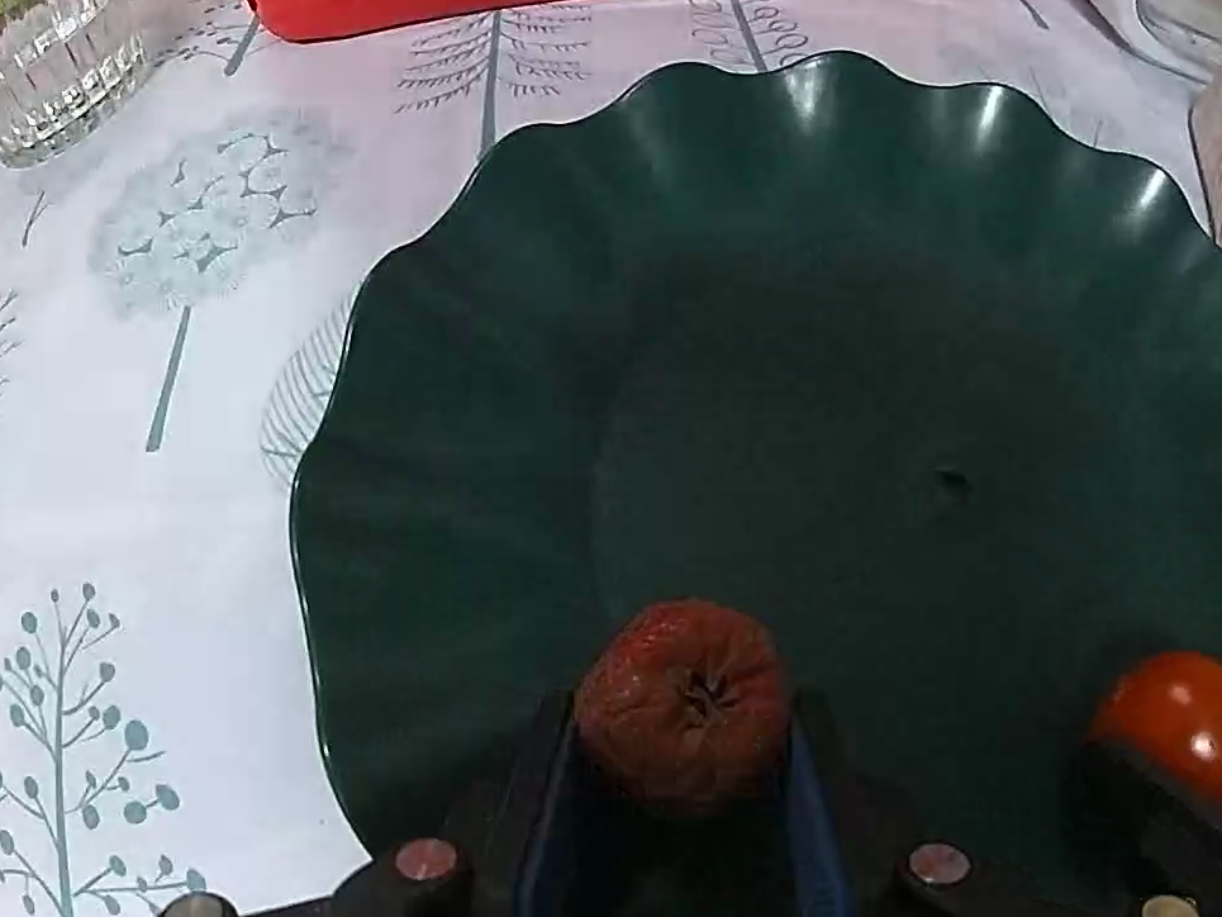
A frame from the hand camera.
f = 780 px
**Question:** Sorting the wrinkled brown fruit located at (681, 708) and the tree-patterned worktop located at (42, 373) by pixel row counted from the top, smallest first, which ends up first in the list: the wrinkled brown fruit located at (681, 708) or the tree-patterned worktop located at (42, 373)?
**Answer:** the tree-patterned worktop

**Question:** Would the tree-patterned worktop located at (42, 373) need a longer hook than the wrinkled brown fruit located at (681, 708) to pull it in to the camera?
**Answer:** yes

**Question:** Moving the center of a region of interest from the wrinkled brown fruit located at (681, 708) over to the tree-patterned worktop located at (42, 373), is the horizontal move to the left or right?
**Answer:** left

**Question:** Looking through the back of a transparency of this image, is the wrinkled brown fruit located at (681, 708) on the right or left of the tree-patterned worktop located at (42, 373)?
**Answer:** left

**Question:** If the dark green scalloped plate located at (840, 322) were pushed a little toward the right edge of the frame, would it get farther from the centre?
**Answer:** yes

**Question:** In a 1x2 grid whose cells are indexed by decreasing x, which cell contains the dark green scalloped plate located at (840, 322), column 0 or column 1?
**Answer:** column 0

